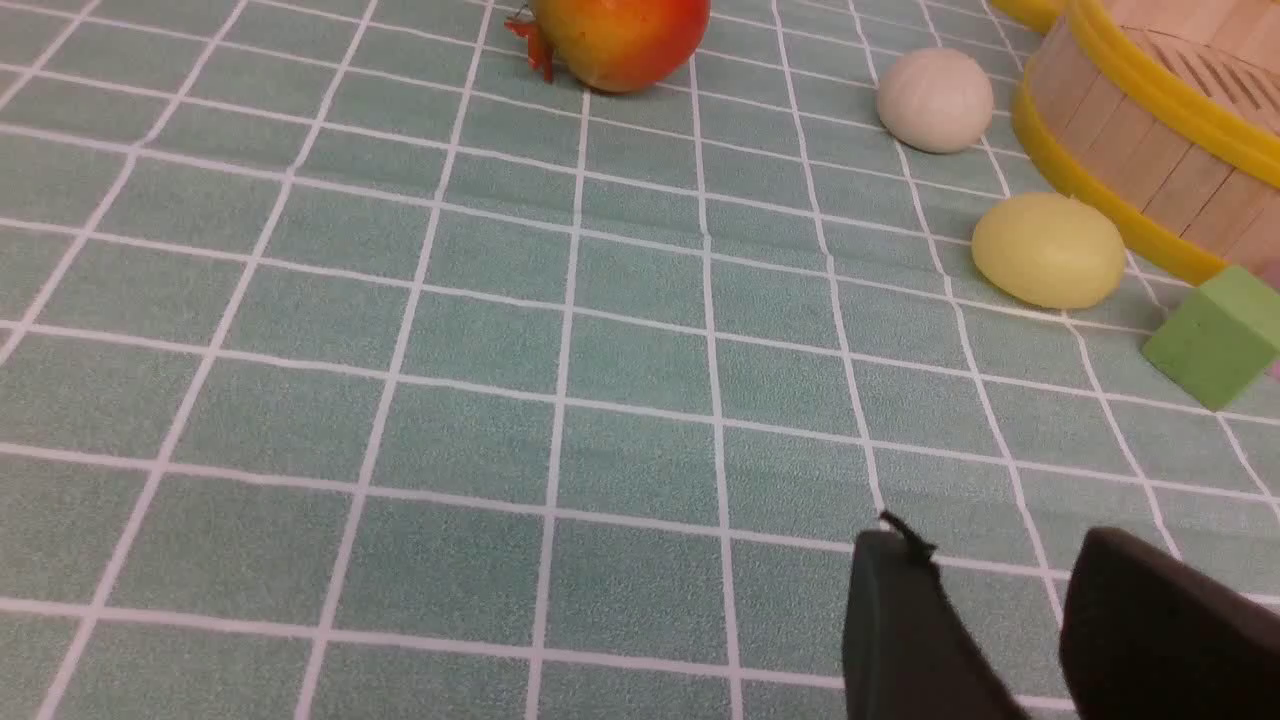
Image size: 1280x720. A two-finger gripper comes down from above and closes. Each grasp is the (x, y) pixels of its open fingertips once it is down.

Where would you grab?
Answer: [[944, 234], [1131, 304]]

